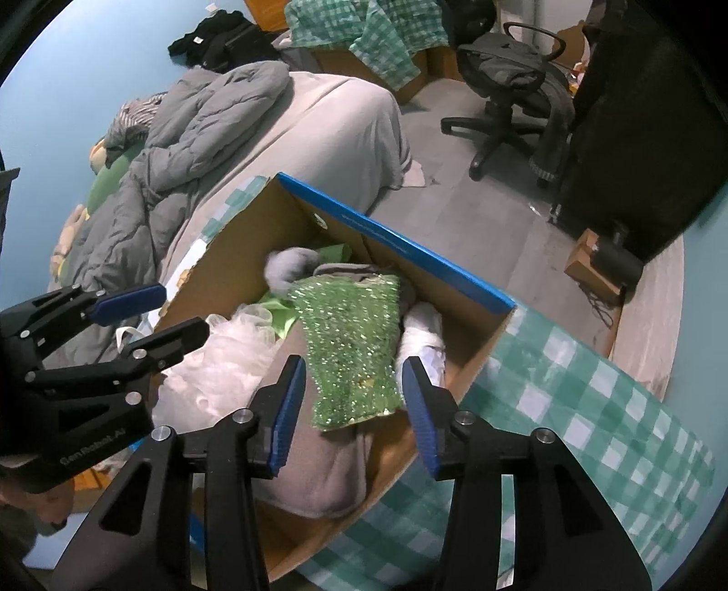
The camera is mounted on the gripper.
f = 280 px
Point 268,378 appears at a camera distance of 185 millimeters.
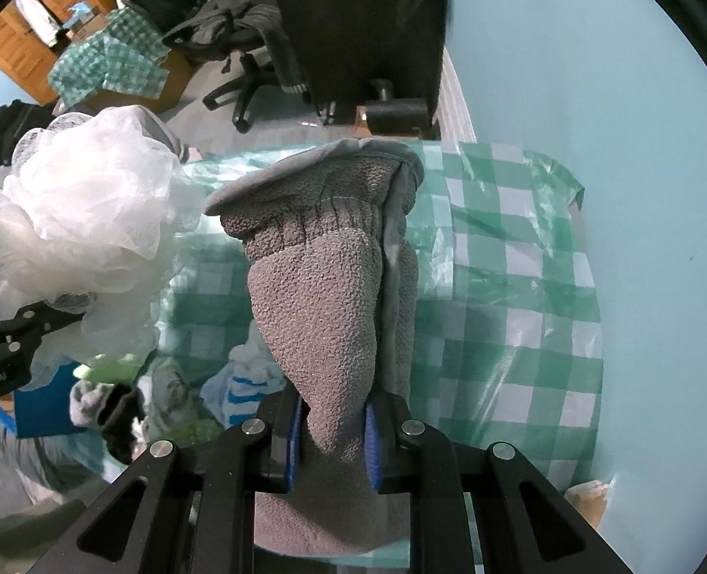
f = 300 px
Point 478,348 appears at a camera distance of 213 millimeters.
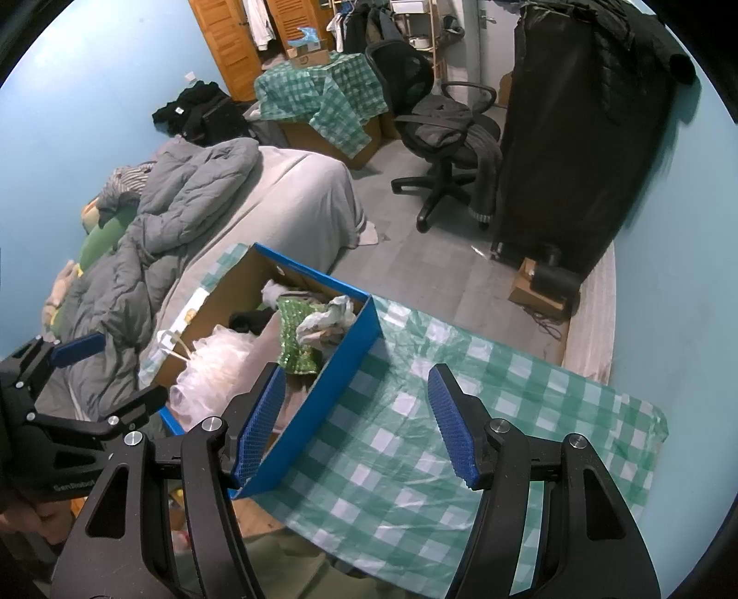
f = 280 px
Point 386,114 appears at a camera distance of 1732 millimeters.
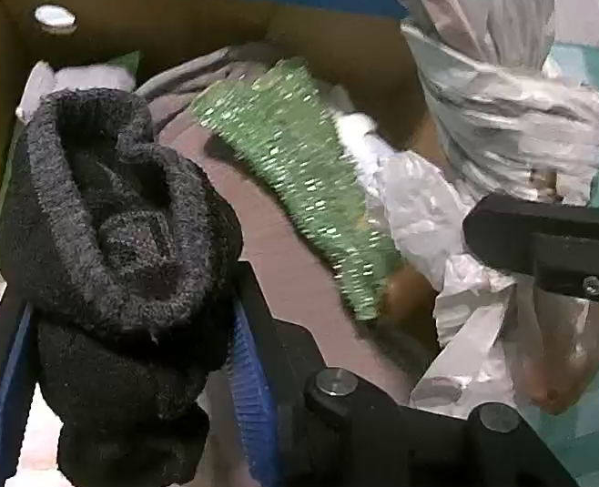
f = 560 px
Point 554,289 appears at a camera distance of 114 millimeters.
